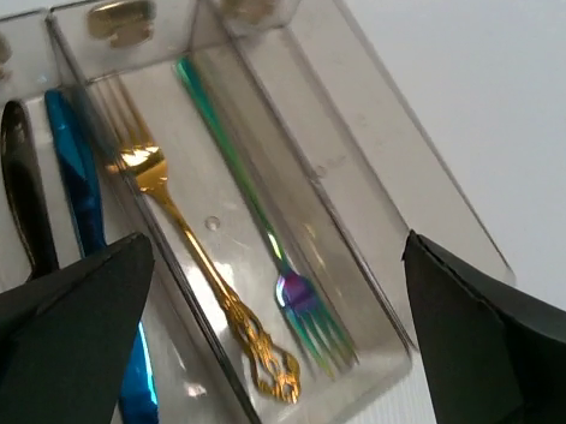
**Question:** How far is the point at <16, 224> from the gold fork @ <201, 257>?
**Answer:** Straight-line distance, the point at <16, 224> to the gold fork @ <201, 257>: 3.8 inches.

**Question:** I want to know how far the gold fork @ <201, 257> is from the camera.
**Answer:** The distance between the camera and the gold fork @ <201, 257> comes out to 10.6 inches.

**Question:** Which has more distance from the camera: the iridescent fork @ <261, 215> or the point at <16, 224>?
**Answer:** Of the point at <16, 224> and the iridescent fork @ <261, 215>, the more distant from the viewpoint is the iridescent fork @ <261, 215>.

**Question:** Does the point at <230, 374> or the point at <480, 65> sit farther from the camera?
**Answer:** Between the point at <230, 374> and the point at <480, 65>, the greater distance from the camera belongs to the point at <480, 65>.

**Question:** the point at <526, 354> or the point at <377, 219> nearer to camera
**Answer:** When the point at <526, 354> and the point at <377, 219> are compared by distance to the camera, the closer is the point at <526, 354>.

**Question:** distance from camera to the point at <220, 173>?
**Answer:** The camera sees the point at <220, 173> at a depth of 11.5 inches.

